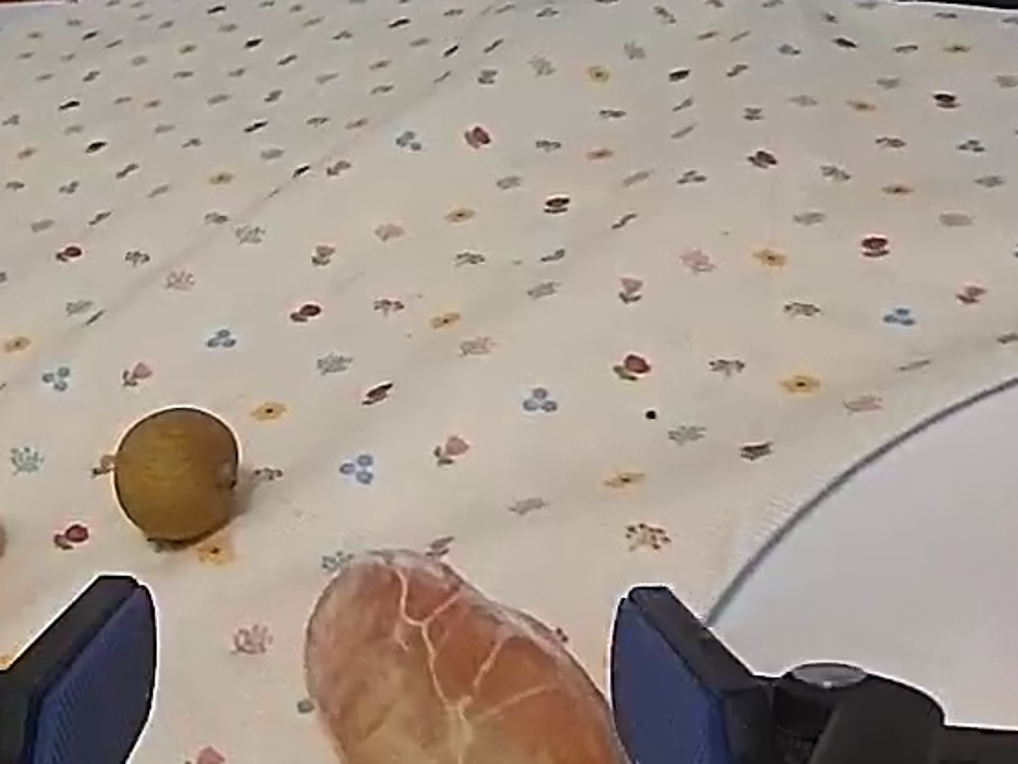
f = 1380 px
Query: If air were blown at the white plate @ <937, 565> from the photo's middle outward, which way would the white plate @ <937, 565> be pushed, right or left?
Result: right
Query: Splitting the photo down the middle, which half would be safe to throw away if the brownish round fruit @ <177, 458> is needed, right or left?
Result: right
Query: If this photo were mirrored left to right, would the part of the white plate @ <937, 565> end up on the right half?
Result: no
